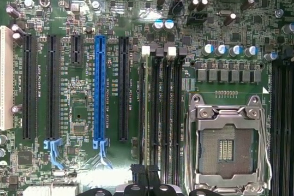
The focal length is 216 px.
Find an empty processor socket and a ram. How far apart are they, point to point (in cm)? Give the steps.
Empty processor socket: pixel (227, 148), depth ≈ 19.8 cm
Ram: pixel (147, 106), depth ≈ 19.1 cm
Offset across the image ≈ 8.4 cm
Depth offset = 19.8 − 19.1 = 0.7 cm
Total distance = √(offset across the image² + depth offset²) = √(8.4² + 0.7²) = 8.4 cm
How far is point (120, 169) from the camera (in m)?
0.195
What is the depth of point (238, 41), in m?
0.199
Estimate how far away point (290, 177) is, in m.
0.203
